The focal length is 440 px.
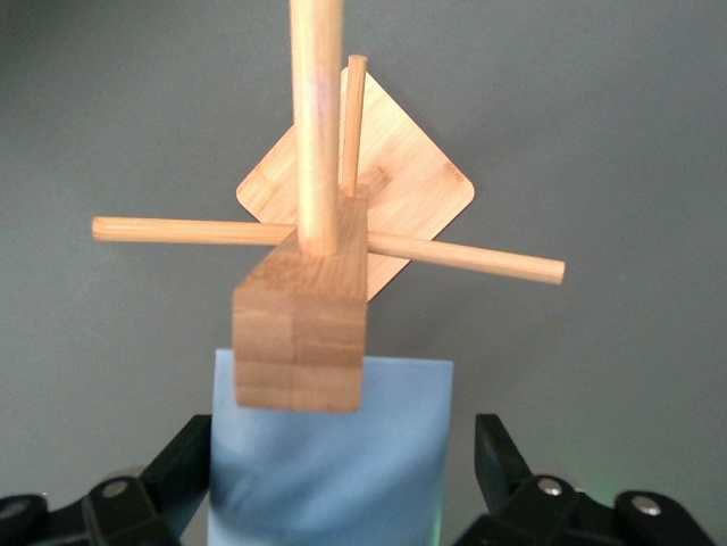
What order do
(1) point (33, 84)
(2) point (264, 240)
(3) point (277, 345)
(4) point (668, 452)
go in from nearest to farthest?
(3) point (277, 345) < (2) point (264, 240) < (1) point (33, 84) < (4) point (668, 452)

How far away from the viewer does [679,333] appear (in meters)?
0.450

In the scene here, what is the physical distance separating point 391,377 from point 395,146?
0.987ft

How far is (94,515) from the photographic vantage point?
9.7 centimetres

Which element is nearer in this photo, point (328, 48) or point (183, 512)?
point (328, 48)

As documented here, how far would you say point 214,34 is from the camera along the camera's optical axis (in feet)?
1.247

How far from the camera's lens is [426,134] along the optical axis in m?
0.402

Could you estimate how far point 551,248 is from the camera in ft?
1.404

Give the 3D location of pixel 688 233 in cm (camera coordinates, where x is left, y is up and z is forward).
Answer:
(-31.4, 4.0, 42.5)

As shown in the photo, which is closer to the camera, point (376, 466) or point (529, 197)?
point (376, 466)

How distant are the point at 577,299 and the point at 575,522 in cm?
38.4

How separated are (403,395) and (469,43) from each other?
0.355 meters

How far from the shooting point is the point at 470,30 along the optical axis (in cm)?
38.0

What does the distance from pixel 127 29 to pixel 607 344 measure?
544 millimetres

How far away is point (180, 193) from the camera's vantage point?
413 mm

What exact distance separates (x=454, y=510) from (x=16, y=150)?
583 mm

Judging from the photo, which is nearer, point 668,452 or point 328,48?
point 328,48

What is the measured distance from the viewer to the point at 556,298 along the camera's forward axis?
0.440m

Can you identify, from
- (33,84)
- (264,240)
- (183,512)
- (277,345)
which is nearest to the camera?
(277,345)

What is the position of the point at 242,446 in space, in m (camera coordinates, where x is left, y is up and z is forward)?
(0.036, -0.050, 0.127)

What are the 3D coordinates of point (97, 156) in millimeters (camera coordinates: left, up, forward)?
(251, 110, 405)

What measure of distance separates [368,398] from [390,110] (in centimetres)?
31.4

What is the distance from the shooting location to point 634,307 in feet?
1.453
